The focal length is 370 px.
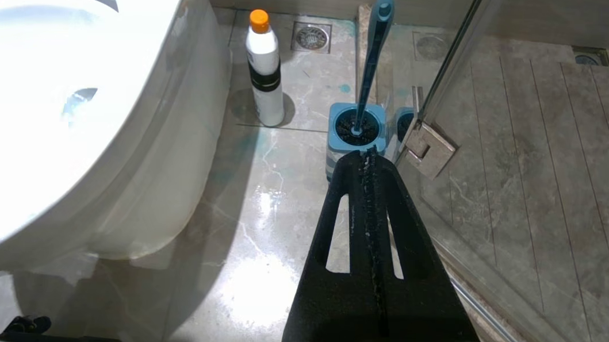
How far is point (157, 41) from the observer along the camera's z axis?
42.9 centimetres

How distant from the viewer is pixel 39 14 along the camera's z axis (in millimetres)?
558

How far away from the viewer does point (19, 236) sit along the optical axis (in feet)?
1.089

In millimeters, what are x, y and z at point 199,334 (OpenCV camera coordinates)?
(-189, 295, 667)

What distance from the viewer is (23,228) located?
0.328 m

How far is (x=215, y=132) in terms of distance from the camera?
0.842m

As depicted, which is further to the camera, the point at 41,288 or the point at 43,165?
the point at 41,288

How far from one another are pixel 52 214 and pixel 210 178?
1.487 feet

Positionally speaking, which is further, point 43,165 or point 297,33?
point 297,33

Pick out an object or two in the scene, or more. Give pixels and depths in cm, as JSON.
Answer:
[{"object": "cleaner", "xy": [264, 66], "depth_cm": 68.6}]

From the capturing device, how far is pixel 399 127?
545mm

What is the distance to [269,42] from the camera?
0.664 metres

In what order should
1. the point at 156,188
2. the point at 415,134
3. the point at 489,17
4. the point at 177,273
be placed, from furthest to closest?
1. the point at 177,273
2. the point at 156,188
3. the point at 415,134
4. the point at 489,17

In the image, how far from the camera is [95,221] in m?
0.431

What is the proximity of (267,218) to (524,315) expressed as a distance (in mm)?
519

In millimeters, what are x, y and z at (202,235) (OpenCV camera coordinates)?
(-202, 129, 744)

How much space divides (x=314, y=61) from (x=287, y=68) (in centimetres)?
7.4

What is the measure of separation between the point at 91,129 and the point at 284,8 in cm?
75.3
